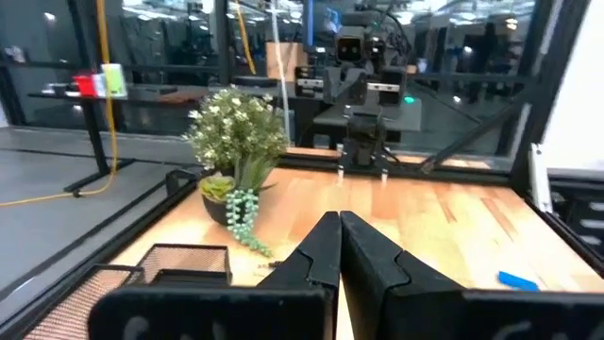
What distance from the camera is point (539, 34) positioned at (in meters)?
2.952

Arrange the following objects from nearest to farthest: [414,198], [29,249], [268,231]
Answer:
1. [268,231]
2. [414,198]
3. [29,249]

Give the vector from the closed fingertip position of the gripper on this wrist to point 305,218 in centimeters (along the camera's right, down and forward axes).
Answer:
(-0.9, 6.7, 46.6)

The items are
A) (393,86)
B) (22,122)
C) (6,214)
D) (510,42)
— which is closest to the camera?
(393,86)

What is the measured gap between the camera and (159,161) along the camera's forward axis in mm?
3020

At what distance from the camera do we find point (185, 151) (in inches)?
130.15

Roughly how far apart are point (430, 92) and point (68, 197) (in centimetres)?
348.1

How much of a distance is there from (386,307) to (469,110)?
3.777 metres

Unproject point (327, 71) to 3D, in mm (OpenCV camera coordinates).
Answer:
(36, -163, 490)

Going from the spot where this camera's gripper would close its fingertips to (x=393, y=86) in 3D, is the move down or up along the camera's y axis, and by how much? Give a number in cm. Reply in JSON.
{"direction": "up", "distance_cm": 15.8}

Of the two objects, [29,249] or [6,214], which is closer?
[29,249]

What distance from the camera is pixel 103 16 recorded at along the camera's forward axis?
321.0cm

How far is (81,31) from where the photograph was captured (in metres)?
3.290

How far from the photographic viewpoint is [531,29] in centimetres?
297.1

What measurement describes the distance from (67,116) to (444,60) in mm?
4392

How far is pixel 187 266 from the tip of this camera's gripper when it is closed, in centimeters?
37.7

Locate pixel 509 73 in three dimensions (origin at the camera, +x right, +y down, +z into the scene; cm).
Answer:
(210.8, -103.0, 312.3)

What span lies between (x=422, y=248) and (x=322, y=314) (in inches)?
20.03

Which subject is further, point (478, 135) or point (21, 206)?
point (21, 206)

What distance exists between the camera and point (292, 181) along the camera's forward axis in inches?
28.76

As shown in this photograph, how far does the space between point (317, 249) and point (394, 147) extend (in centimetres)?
99.4

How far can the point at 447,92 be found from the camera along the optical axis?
10.745 feet

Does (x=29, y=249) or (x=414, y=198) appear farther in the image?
(x=29, y=249)

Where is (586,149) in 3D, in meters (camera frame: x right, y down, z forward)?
(0.690, -0.057, 0.742)

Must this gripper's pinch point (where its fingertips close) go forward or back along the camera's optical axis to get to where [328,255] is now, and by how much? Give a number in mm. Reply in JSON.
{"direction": "back", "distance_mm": 39}

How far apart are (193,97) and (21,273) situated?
51.50 inches

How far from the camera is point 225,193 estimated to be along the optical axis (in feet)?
1.689
